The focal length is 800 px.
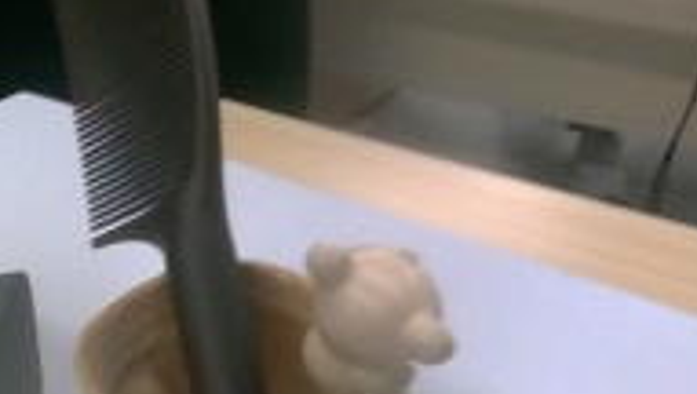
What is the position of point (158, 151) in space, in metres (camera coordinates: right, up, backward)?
(-0.050, 0.012, -0.209)

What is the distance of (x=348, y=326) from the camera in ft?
0.52

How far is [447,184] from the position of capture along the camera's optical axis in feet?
1.49

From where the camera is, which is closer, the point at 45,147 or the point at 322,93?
the point at 45,147

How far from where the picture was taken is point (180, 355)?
209 millimetres

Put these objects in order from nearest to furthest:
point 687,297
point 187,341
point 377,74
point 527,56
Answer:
point 187,341, point 687,297, point 527,56, point 377,74

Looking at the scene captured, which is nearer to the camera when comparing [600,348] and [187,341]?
[187,341]

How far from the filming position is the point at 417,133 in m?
2.14

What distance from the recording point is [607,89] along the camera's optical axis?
57.55 inches

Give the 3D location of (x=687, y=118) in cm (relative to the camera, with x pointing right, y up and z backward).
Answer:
(59.6, 13.6, -139.9)

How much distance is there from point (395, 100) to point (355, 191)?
1908mm

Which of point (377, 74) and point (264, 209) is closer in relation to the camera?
point (264, 209)

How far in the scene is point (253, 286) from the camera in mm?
209

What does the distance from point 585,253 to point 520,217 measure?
0.04 meters

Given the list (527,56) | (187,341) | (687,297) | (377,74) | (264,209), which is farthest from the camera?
(377,74)

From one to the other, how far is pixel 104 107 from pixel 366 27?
153.5 centimetres

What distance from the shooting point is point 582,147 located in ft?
5.94

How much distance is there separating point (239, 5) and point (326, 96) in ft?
2.85

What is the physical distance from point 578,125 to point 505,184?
45.16 inches

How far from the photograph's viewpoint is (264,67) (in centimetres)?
133.9

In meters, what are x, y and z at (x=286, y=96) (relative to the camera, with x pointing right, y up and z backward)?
(-0.108, 0.173, -1.398)

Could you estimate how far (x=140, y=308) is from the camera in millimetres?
199

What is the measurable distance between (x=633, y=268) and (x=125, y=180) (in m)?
0.25
